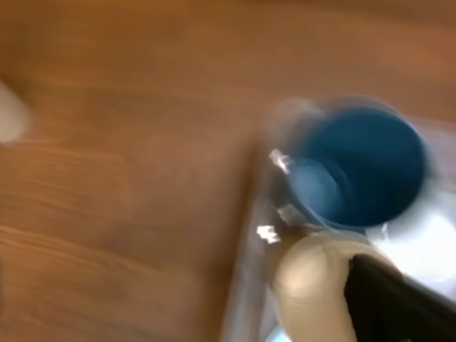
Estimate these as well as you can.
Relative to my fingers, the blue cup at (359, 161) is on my right.
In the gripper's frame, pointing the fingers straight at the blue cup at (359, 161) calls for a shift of 140 millimetres to the right and 70 millimetres down.
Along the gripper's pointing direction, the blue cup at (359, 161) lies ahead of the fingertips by 173 millimetres.
